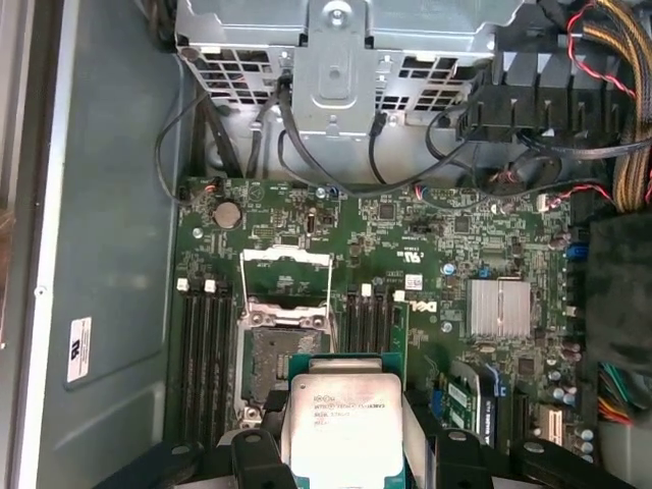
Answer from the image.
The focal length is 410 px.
Q1. Is pixel x=571, y=293 set back farther from the camera than pixel x=475, y=113?
A1. yes

Q2. Is the cpu cover at x=284, y=273 set back farther from the camera than pixel x=339, y=52?
A2. yes

Q3. Is pixel x=644, y=195 set back farther from the camera than pixel x=23, y=469?
A3. yes

Q4. please estimate depth for pixel x=364, y=32
(in inches) Just the number.
A4. 9.4

Q5. Would pixel x=535, y=69 be more than 4.9 inches from the camera in this shot?
A5. yes

Q6. Kindly provide the distance between pixel x=535, y=69 and the cpu cover at x=284, y=273. (in inches) Just the number.
A6. 8.4

